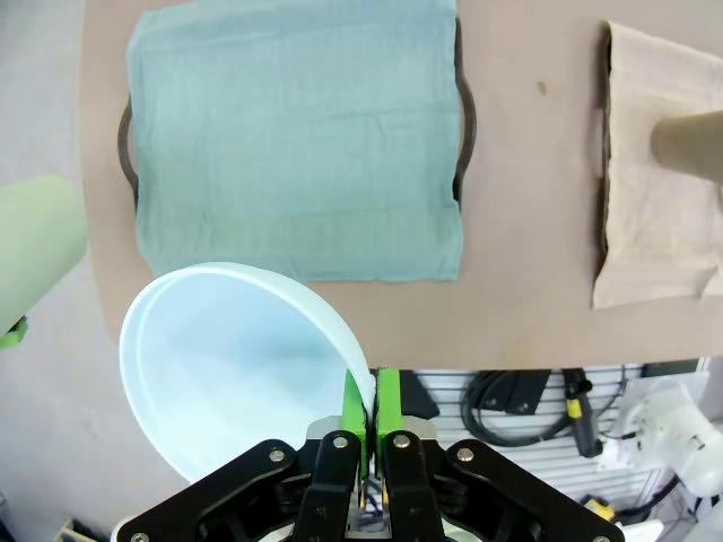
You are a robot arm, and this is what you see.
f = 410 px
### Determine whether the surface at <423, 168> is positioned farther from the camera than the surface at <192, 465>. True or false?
true

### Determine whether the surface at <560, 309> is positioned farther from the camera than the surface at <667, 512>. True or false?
false

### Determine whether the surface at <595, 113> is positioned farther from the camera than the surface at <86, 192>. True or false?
false

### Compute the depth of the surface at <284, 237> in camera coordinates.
469 millimetres

